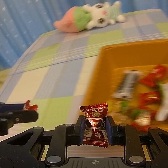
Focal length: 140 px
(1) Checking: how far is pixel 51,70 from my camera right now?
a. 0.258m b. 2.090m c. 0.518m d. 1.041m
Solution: c.
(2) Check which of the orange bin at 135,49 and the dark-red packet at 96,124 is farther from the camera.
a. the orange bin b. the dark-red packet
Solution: a.
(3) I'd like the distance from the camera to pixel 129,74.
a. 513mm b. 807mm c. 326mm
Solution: c.
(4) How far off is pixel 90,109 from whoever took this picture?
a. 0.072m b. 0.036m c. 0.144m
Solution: c.
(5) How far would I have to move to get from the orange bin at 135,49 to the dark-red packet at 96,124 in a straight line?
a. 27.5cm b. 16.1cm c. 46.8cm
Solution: a.
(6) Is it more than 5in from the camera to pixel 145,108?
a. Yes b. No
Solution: a.
